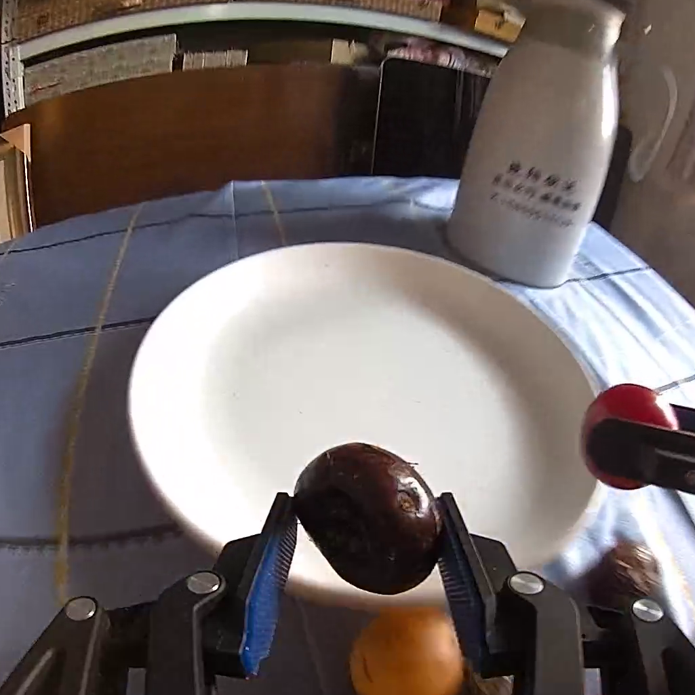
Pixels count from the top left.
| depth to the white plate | 9.9 in |
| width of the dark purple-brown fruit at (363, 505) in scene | 1.3 in |
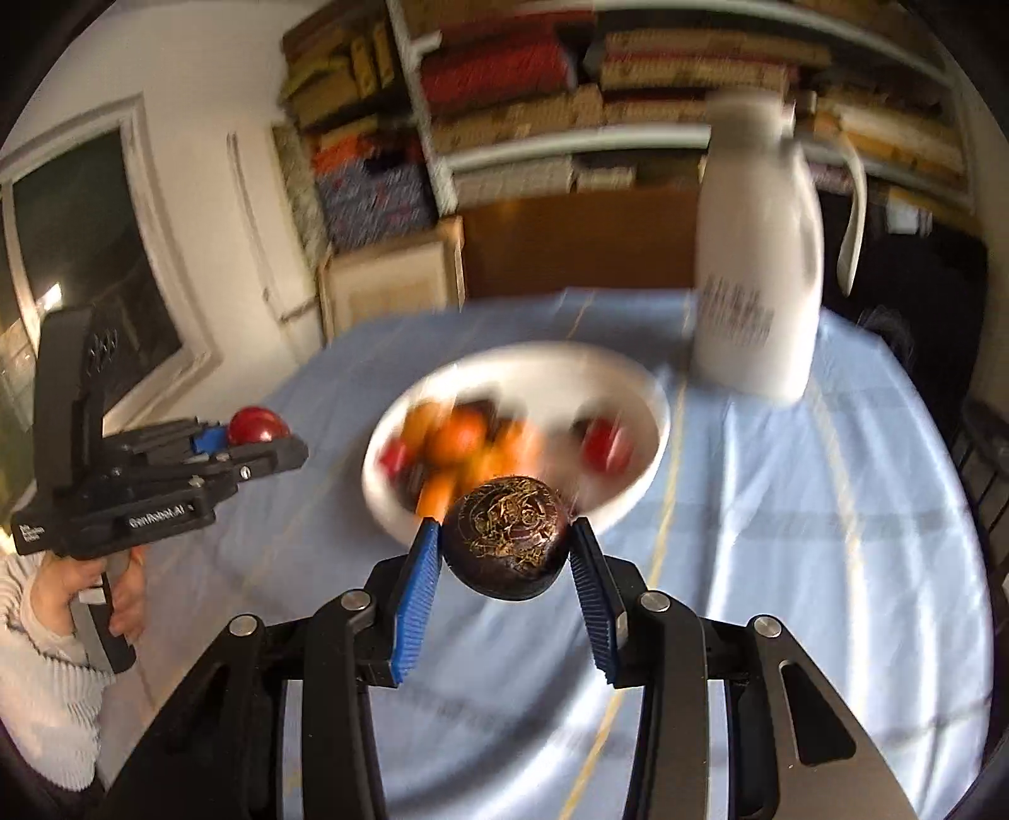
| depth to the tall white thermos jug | 9.3 in |
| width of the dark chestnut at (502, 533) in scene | 1.5 in |
